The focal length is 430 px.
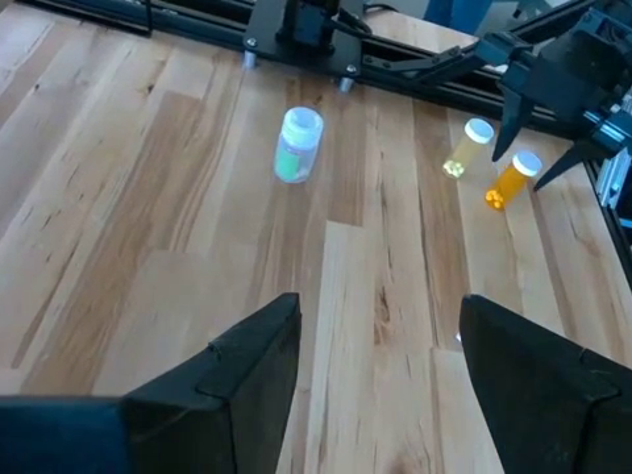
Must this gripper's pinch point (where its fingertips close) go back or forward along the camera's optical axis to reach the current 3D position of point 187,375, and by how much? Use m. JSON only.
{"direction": "back", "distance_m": 0.043}

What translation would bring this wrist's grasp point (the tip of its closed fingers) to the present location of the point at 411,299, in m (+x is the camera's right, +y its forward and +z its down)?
(0.058, 0.229, 0.030)

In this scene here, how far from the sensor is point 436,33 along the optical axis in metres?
0.547

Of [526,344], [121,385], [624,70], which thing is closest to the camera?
[526,344]

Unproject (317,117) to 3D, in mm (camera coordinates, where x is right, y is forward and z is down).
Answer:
(2, 343, -95)

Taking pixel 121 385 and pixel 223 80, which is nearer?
pixel 121 385

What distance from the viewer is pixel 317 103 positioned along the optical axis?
443mm

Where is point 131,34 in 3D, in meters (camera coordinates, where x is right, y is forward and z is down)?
(-0.183, 0.439, -0.201)

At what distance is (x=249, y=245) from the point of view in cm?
33.5

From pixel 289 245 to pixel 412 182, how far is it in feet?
0.478

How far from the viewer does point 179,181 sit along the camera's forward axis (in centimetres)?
35.5

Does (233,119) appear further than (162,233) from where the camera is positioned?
Yes

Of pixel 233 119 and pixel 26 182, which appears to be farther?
pixel 233 119

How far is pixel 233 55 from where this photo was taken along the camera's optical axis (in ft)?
1.497

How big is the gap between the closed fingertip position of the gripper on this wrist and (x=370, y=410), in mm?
202

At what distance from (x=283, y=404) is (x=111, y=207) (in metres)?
0.288

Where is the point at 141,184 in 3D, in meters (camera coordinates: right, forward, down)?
(-0.136, 0.346, -0.041)

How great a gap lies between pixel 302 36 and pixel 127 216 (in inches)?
10.17

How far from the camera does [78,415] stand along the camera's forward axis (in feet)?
0.117

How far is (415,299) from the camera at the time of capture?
1.110 feet

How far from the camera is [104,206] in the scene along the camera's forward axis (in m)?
0.329

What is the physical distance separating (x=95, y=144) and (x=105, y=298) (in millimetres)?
139

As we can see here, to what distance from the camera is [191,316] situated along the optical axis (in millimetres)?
297

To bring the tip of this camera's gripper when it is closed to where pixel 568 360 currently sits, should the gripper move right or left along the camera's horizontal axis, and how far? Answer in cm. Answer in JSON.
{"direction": "right", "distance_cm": 2.3}

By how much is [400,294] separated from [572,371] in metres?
0.277

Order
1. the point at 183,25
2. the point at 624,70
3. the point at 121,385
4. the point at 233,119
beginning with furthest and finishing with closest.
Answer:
1. the point at 183,25
2. the point at 233,119
3. the point at 624,70
4. the point at 121,385

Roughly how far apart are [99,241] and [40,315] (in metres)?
0.061
